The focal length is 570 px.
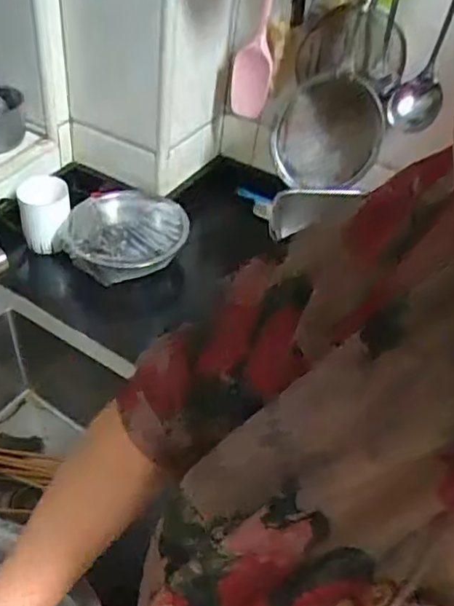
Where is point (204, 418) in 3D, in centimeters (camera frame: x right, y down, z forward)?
(-1.4, 7.4, 36.0)

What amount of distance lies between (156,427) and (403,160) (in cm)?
62.8

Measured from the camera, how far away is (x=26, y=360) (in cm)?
90.1

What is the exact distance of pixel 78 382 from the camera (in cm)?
97.8

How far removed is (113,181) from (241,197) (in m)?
0.220

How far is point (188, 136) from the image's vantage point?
3.284ft

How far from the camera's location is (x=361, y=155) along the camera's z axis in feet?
3.066

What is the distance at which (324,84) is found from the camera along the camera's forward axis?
0.874m

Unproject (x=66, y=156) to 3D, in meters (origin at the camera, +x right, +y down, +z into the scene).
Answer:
(-0.276, -0.235, 1.021)

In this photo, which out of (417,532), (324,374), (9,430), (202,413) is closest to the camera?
(417,532)

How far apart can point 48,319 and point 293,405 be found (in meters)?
0.602

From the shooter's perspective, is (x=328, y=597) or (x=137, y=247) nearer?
(x=328, y=597)

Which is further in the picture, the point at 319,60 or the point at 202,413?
the point at 319,60

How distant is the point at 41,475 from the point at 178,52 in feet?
2.003

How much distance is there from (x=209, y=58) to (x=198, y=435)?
71.9 cm

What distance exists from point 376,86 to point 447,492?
743 millimetres

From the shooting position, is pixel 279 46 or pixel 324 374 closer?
pixel 324 374

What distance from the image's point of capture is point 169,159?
0.984 meters

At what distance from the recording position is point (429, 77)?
0.856 metres

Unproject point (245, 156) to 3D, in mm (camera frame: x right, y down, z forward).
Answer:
(16, -224, 1079)

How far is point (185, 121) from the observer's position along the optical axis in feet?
3.192

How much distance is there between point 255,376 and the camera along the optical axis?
0.342 m

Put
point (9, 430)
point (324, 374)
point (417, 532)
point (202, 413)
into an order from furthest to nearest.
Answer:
point (9, 430) → point (202, 413) → point (324, 374) → point (417, 532)
